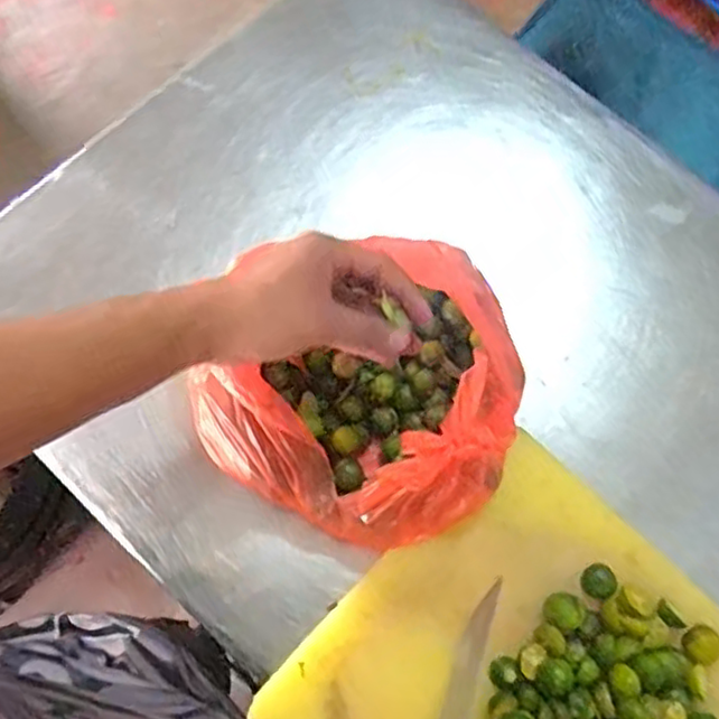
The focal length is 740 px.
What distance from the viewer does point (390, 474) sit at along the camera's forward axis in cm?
54.5

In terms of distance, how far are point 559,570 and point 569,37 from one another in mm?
972

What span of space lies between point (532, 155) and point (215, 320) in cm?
40.8

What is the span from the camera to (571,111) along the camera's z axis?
718mm

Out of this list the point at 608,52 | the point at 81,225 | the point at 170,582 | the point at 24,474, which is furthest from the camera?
the point at 608,52

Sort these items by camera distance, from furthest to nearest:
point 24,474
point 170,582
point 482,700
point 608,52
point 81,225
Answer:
point 608,52, point 24,474, point 81,225, point 170,582, point 482,700

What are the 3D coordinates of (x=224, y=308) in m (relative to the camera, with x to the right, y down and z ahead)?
(-0.079, -0.030, 0.434)

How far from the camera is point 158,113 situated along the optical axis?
69.2 cm

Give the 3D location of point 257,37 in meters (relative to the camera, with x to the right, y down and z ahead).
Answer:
(-0.100, -0.315, 0.723)

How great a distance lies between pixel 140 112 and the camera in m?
0.695

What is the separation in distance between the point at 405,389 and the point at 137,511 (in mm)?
239

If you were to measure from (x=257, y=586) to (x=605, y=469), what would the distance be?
0.963 feet

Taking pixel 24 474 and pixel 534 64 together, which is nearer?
pixel 534 64

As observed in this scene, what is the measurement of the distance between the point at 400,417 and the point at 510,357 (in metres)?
0.100

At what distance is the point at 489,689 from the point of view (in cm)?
52.9

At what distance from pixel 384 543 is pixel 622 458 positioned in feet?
0.695

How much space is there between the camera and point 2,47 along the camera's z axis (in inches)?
65.36

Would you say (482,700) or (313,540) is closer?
(482,700)

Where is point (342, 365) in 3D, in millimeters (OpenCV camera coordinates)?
(-14, 5, 590)

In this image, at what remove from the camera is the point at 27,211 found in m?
0.666

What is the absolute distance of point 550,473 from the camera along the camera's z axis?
0.580m

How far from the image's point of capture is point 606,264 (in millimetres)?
684

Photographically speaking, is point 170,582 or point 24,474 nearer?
point 170,582
